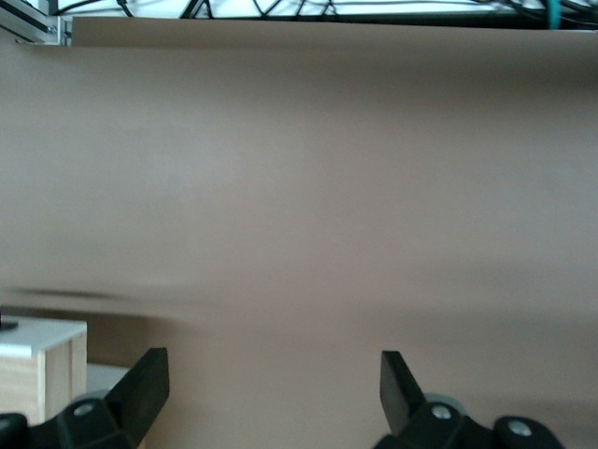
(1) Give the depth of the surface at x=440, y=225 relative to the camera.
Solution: 19.5 in
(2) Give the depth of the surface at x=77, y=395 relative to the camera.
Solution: 19.8 in
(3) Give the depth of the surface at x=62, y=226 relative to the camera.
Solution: 22.2 in
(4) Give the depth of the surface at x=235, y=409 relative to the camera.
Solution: 21.6 in
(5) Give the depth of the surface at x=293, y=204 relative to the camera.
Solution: 20.4 in
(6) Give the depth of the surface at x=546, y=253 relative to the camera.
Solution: 18.9 in
